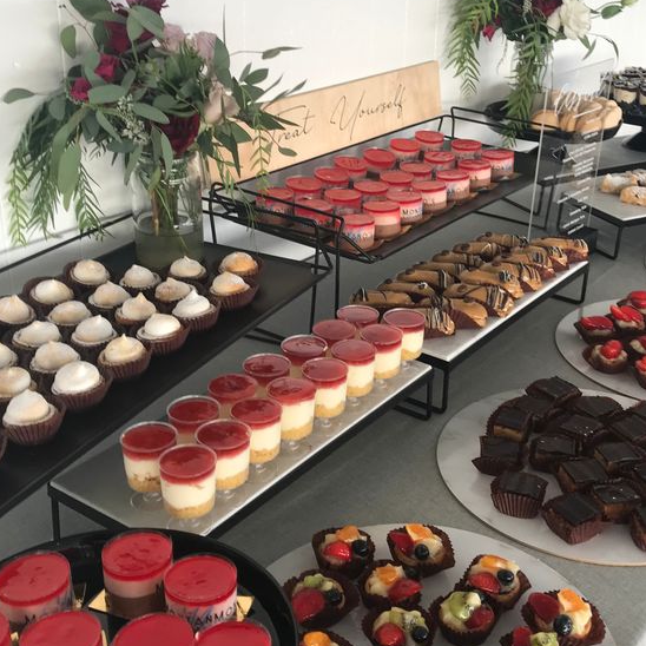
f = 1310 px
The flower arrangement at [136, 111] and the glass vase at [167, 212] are 0.18 metres apart.
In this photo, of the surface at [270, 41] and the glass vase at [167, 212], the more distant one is the surface at [270, 41].
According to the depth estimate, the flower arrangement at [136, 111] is 1.43 metres from the camera.
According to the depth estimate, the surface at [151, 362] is 1.42 metres from the camera.
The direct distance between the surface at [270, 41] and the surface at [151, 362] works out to 0.64 metres.
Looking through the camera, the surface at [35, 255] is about 1.57 metres away.
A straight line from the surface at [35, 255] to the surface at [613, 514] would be 0.74 metres long.
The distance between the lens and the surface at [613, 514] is 1.41 metres.
